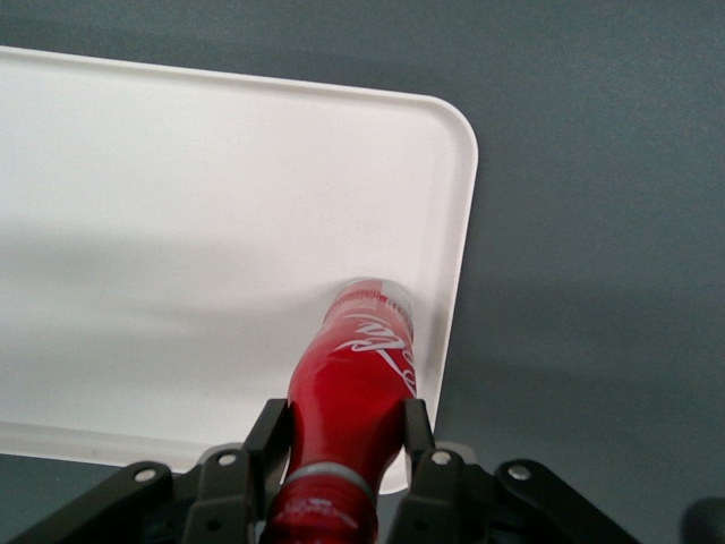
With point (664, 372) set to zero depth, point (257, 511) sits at -18.8 cm.
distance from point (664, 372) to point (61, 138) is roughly 42.7 cm
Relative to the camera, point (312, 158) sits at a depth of 26.9 cm.
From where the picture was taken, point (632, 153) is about 26.9 cm away.
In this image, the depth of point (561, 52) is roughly 25.7 cm.
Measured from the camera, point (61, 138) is 26.8 cm away.
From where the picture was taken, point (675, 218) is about 27.8 cm away.
